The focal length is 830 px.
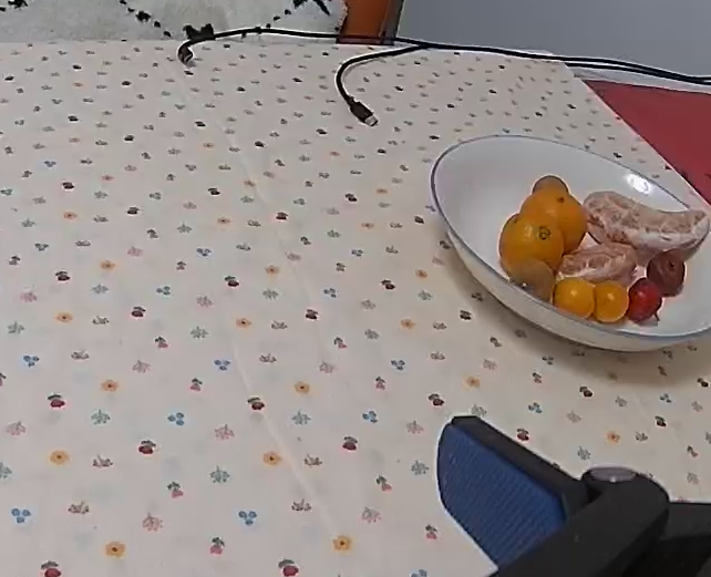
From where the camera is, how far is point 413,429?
0.38m

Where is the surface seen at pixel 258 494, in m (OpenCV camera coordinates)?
(-0.037, 0.084, 0.327)

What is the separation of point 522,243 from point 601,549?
15.25 inches

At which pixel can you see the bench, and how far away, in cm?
(70, 264), 41.1 cm

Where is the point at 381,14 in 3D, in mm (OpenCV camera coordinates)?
(39, -328, 965)

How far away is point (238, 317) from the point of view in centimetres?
40.9

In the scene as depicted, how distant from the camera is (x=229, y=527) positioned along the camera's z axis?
0.31 meters

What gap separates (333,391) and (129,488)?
0.11m

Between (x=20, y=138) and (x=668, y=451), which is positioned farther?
(x=20, y=138)

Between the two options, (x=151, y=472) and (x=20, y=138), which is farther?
(x=20, y=138)

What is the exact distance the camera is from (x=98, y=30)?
0.88 metres

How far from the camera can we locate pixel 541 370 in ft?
1.41

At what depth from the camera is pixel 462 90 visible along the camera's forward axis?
70.4 cm

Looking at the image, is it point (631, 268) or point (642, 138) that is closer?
point (631, 268)

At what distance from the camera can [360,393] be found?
0.39 metres

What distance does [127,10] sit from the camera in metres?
0.90

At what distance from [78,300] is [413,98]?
371 mm

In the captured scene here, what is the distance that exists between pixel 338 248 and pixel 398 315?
61 mm
